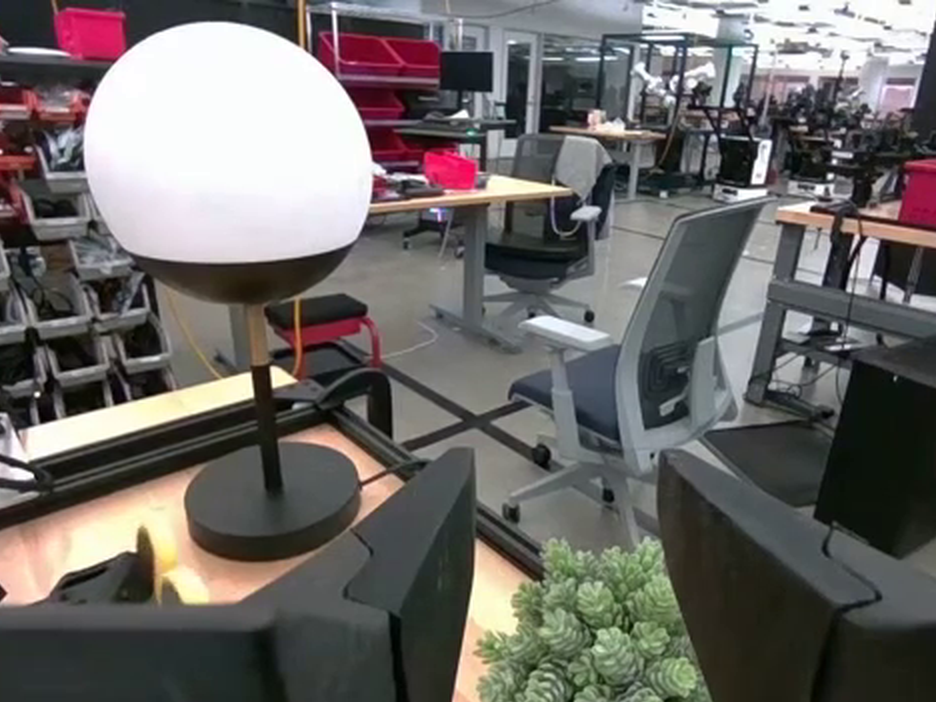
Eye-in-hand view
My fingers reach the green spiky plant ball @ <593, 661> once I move 3.2 cm right, 17.6 cm down and 13.3 cm forward.
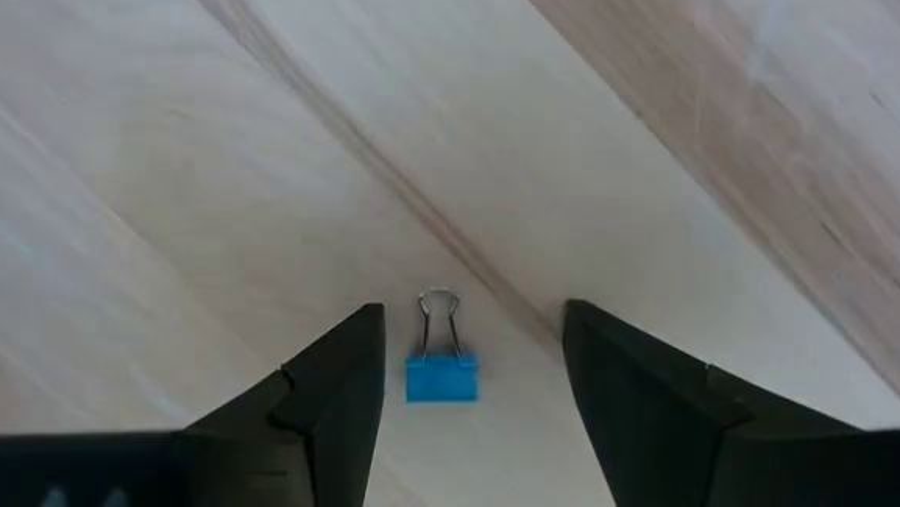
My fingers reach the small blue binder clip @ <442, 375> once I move 0.6 cm left, 0.9 cm down and 0.7 cm back.
